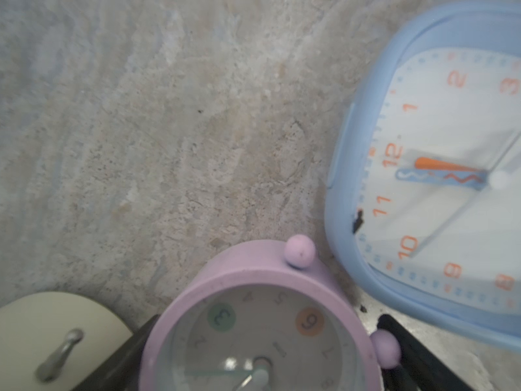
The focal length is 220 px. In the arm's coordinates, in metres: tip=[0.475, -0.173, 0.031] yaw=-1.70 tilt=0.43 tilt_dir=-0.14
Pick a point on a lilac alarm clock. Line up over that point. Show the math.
Lilac alarm clock: at (256, 270)
Spot straight below the gripper: (277, 307)
Gap right in the image ≈ -0.007 m
Gap up in the image ≈ 0.030 m
Image right, in the arm's axes = (cos(yaw), sin(yaw)) = (cos(-1.70), sin(-1.70)) = (-0.129, -0.992)
Image up, in the arm's axes = (-sin(yaw), cos(yaw)) = (0.992, -0.129)
Move = gap right · image right + gap up · image up = -0.007 · (-0.129, -0.992) + 0.030 · (0.992, -0.129) = (0.031, 0.003) m
New position = tip + move = (0.475, -0.173) + (0.031, 0.003) = (0.506, -0.170) m
Distance to move = √(0.031² + 0.003²) = 0.031 m
Lined up before the move (within 0.02 m)? 0.031 ≥ 0.02, so no
